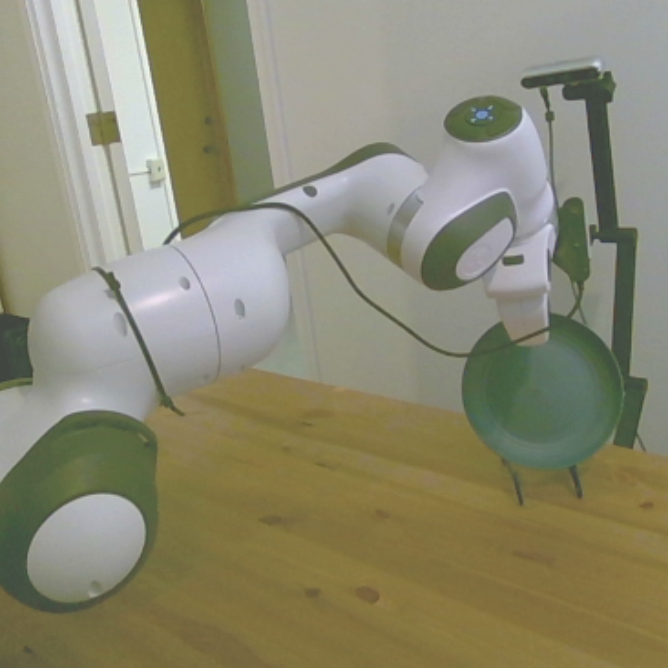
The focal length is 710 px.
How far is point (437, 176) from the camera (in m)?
0.628
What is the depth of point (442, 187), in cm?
62.3
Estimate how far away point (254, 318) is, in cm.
50.3
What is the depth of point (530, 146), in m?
0.626
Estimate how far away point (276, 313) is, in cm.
51.6
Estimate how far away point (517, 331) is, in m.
0.739
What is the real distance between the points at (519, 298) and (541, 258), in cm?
4.7
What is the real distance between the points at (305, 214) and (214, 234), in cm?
13.8
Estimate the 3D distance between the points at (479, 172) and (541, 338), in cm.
21.9
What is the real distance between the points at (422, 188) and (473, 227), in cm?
5.9
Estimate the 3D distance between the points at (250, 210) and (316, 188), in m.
0.087
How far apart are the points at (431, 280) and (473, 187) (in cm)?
9.0
